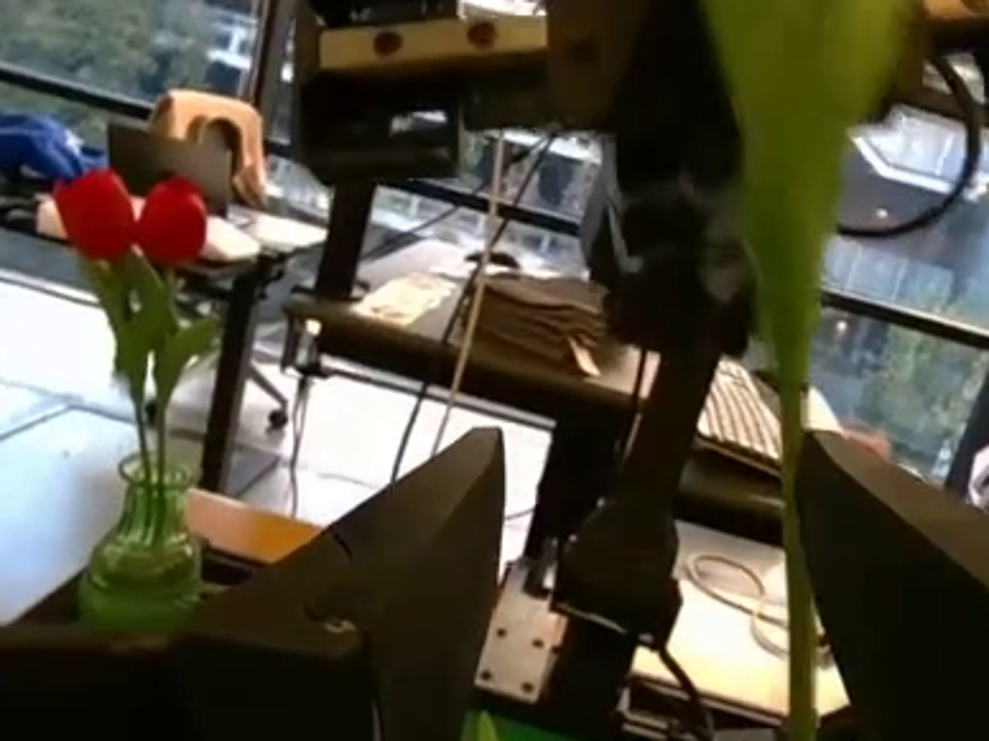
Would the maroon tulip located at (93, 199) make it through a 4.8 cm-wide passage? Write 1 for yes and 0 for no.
1

